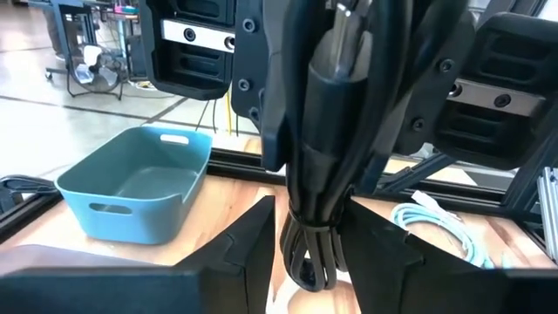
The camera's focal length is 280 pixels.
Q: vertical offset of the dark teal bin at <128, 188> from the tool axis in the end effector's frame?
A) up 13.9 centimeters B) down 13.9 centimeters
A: B
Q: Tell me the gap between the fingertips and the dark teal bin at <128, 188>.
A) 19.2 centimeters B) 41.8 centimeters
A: B
